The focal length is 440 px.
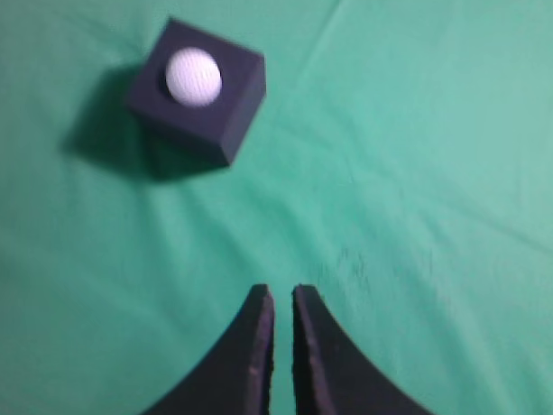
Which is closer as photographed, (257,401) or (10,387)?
(257,401)

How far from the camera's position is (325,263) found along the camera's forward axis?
15.56 inches

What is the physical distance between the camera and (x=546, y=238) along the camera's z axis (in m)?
0.397

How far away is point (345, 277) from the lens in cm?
39.3

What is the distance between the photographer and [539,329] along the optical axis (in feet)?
1.262

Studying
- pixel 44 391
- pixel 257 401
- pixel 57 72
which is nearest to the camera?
pixel 257 401

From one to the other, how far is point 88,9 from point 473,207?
1.357 ft

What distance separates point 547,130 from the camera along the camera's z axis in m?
0.412

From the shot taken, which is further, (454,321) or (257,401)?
(454,321)

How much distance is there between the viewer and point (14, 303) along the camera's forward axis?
1.281 ft

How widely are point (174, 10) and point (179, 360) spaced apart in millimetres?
328

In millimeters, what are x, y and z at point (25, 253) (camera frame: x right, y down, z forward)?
(-220, 40, 397)

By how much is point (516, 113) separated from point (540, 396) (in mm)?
250

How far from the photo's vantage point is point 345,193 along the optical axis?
40.5 centimetres

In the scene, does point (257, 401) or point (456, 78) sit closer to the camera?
point (257, 401)

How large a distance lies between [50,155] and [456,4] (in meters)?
0.416

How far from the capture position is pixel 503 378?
37.9cm

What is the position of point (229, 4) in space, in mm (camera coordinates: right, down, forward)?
(-46, -201, 434)

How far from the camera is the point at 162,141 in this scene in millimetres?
410

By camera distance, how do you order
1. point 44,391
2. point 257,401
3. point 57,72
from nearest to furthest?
point 257,401 < point 44,391 < point 57,72

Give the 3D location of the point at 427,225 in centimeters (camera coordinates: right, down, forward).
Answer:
(13.6, 1.7, 39.9)

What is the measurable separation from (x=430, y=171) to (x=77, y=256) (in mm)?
327

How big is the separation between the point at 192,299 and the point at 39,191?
0.170 metres
